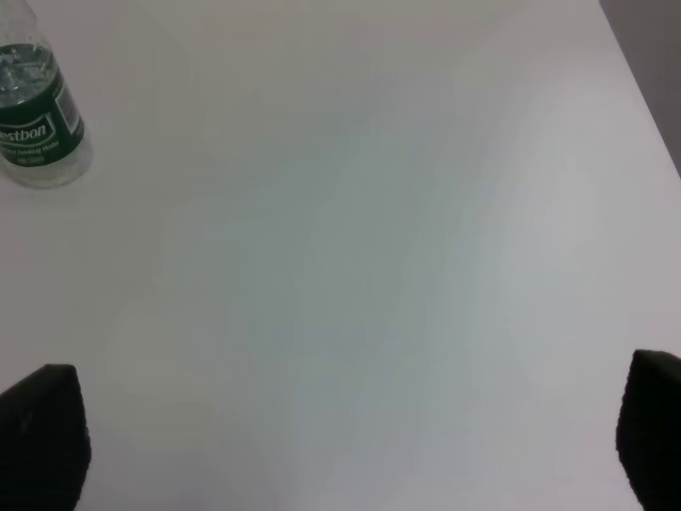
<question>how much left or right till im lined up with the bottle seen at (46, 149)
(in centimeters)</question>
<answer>16.7 centimeters left</answer>
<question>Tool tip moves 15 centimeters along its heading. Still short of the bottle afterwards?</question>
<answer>yep</answer>
